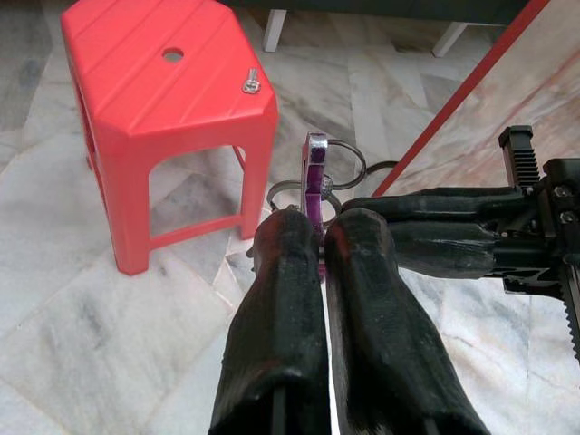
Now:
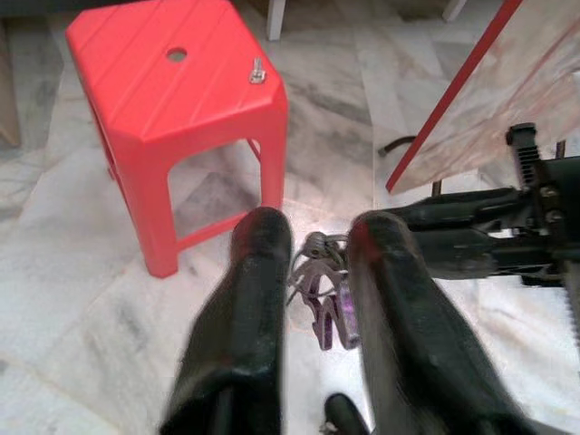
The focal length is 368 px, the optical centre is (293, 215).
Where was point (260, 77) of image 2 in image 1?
[254, 87]
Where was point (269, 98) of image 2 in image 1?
[260, 108]
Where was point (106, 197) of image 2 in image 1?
[81, 186]
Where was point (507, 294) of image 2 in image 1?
[468, 323]
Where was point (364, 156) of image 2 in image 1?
[346, 175]
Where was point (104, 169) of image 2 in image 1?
[82, 157]
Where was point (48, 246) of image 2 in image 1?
[12, 231]
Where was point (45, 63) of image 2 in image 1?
[33, 43]
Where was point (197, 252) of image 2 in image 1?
[169, 252]
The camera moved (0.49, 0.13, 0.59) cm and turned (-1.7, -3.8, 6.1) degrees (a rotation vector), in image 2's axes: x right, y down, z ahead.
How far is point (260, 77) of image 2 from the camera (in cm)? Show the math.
Match in image 1: (254, 87)
Lens distortion: small
Corrected for the turn = (254, 87) rotated by (1.7, 3.8, -6.1) degrees = (264, 79)
Shift in x = 264 - 260 = 4 px, too small to triangulate
Estimated depth ≈ 54.8 cm
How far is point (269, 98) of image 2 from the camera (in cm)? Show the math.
Match in image 1: (260, 108)
Lens distortion: small
Corrected for the turn = (260, 108) rotated by (1.7, 3.8, -6.1) degrees = (272, 99)
Shift in x = 272 - 269 = 3 px, too small to triangulate
Estimated depth ≈ 54.1 cm
